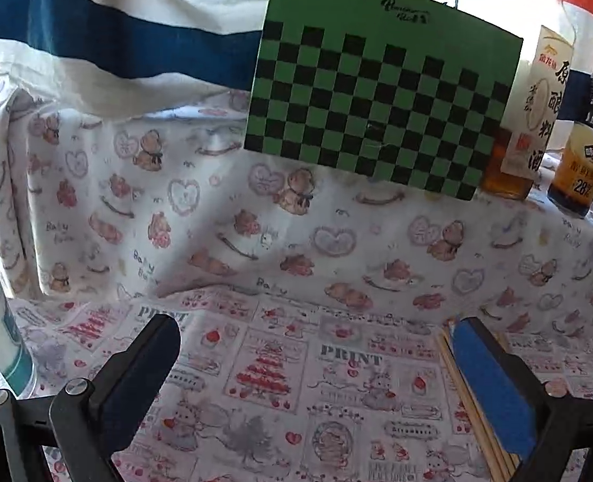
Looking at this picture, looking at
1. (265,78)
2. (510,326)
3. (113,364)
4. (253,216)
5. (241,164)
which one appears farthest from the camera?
(510,326)

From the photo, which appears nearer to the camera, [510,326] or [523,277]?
[523,277]

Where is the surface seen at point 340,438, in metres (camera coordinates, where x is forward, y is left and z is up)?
(0.189, -0.028, -0.134)

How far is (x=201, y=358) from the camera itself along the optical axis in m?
0.229

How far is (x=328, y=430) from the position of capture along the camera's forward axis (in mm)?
195

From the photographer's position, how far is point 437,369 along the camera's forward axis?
0.834 ft

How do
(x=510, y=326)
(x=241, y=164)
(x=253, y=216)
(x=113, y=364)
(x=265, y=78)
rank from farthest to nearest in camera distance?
1. (x=510, y=326)
2. (x=253, y=216)
3. (x=241, y=164)
4. (x=265, y=78)
5. (x=113, y=364)

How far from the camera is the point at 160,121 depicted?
0.247 m

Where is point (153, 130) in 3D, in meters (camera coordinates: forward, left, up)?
(0.240, 0.120, 0.090)

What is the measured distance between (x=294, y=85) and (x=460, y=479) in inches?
11.48

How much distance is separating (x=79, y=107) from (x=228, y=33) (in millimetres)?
149

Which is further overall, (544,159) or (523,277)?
(544,159)

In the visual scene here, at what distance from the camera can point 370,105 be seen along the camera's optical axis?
19.1 cm

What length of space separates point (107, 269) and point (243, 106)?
0.755ft

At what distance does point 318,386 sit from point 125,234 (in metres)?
0.228

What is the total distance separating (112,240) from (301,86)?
0.798ft

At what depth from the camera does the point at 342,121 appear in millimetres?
200

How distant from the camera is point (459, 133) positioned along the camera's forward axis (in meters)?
0.191

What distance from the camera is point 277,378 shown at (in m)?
0.228

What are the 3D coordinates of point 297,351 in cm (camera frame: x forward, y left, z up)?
(25.5, 0.0, -9.0)

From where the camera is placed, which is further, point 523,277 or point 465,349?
point 523,277

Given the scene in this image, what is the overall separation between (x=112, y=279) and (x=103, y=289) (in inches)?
1.01

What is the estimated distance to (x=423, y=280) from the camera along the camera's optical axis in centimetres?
27.0
